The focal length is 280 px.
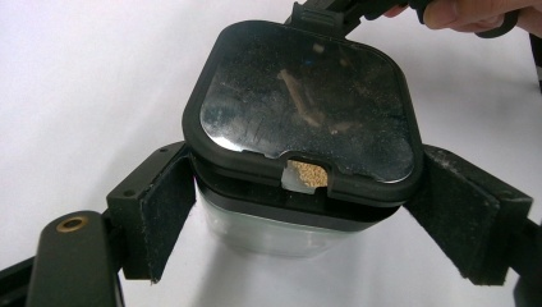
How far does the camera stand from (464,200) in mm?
72

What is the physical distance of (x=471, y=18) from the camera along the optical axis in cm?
14.3

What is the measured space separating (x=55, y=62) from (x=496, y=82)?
1.194 feet

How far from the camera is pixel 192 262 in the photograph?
14.8 cm

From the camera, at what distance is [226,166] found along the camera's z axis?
0.070 m

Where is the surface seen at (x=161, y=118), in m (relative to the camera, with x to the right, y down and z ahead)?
(-0.074, -0.024, 0.188)

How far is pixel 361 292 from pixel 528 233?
107mm

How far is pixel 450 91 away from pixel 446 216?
203 mm

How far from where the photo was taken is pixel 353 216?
0.251 feet

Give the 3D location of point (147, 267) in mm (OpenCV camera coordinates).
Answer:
(-31, 28, 68)

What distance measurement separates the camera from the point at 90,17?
0.730 ft

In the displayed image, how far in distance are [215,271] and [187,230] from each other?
0.090 ft

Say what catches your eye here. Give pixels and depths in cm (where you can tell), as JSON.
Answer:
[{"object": "black-rimmed lid", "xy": [304, 106], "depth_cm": 8.1}, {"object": "clear container", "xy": [281, 230]}]

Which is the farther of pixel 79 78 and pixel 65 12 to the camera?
pixel 65 12

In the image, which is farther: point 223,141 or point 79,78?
point 79,78

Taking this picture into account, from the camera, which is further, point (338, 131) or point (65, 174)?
point (65, 174)

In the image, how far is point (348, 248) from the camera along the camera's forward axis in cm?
16.4

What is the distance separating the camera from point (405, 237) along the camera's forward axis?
172 mm
